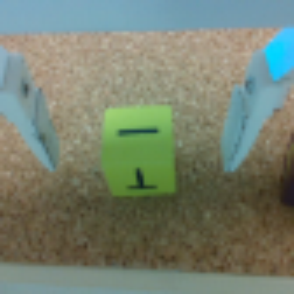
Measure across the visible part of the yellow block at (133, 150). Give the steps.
True size ≈ 3.1 cm
Endpoints: (103, 150), (173, 150)
Size in the image = 173 − 103 = 70 px
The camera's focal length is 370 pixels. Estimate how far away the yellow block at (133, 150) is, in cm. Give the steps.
Distance = focal length × true size ÷ size in the image = 370 × 3.1 ÷ 70 = 16.4 cm
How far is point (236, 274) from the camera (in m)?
0.18
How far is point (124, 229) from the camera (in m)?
0.19
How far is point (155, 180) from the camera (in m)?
0.18
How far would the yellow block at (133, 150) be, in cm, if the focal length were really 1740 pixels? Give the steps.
Distance = focal length × true size ÷ size in the image = 1740 × 3.1 ÷ 70 = 77.1 cm
